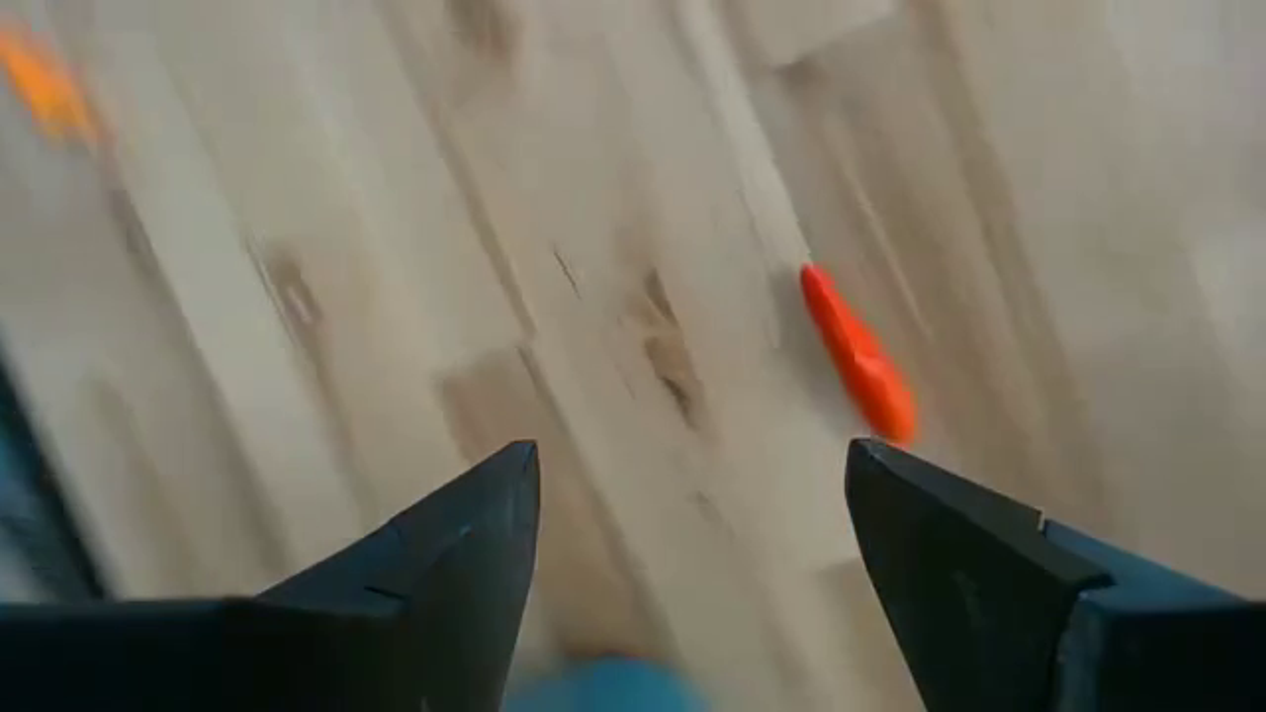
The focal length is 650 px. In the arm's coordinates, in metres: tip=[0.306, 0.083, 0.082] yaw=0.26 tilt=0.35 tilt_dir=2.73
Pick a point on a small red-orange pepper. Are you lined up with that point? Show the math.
Small red-orange pepper: at (857, 355)
Spot straight below the gripper: (762, 377)
Gap right in the picture: about 0.027 m
Gap up in the picture: about 0.008 m
Picture right, in the arm's axes = (cos(yaw), sin(yaw)) = (cos(0.26), sin(0.26)) = (0.966, 0.257)
Picture up, in the arm's axes = (-sin(yaw), cos(yaw)) = (-0.257, 0.966)
Move = gap right * picture right + gap up * picture up = 0.027 * (0.966, 0.257) + 0.008 * (-0.257, 0.966) = (0.024, 0.015) m
Target = tip + move = (0.306, 0.083) + (0.024, 0.015) = (0.330, 0.098) m
Length of the move = sqrt(0.024^2 + 0.015^2) = 0.028 m
Lined up (within 0.02 m)? 0.028 >= 0.02, so no
